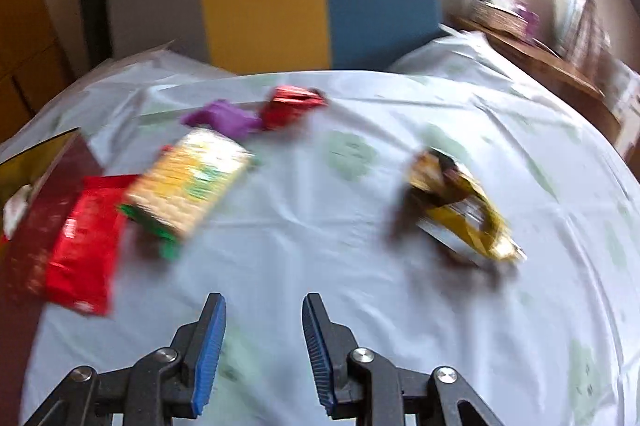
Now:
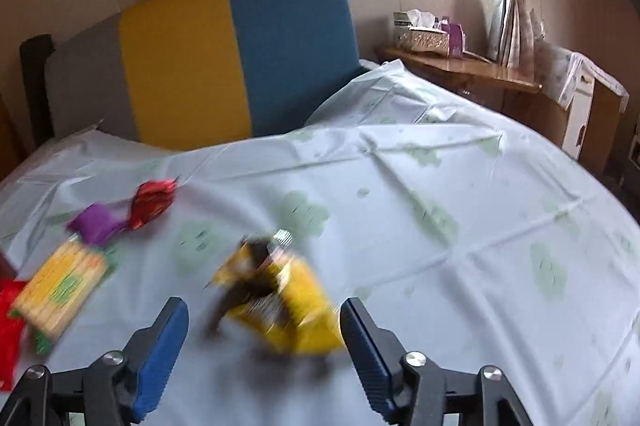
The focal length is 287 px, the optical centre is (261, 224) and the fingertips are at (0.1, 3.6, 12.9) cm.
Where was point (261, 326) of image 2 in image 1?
[464, 227]
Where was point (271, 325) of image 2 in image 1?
[473, 227]
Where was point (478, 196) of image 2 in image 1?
[568, 169]
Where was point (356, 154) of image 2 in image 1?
[473, 106]
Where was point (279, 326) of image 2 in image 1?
[480, 229]
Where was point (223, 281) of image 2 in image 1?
[413, 187]
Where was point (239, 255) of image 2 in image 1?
[425, 161]
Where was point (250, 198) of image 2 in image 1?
[393, 120]
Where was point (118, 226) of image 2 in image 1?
[253, 125]
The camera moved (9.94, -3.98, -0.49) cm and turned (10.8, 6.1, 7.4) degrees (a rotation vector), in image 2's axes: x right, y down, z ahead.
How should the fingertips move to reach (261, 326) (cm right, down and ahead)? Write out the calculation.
In image 1: (464, 227)
Lens distortion: too large to triangulate
Depth by eye ≈ 14.3 cm
Right of the camera ≈ 0.0 cm
Down from the camera ≈ 5.4 cm
From the fingertips = (right, down, depth) − fingertips = (0.0, 5.4, 14.3) − (0.1, 3.6, 12.9) = (-0.1, 1.8, 1.4) cm
Between the fingers? no
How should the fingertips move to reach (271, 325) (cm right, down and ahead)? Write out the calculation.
In image 1: (473, 227)
Lens distortion: too large to triangulate
Depth by eye ≈ 14.2 cm
Right of the camera ≈ 0.5 cm
Down from the camera ≈ 5.3 cm
From the fingertips = (right, down, depth) − fingertips = (0.5, 5.3, 14.2) − (0.1, 3.6, 12.9) = (0.4, 1.7, 1.3) cm
Between the fingers? no
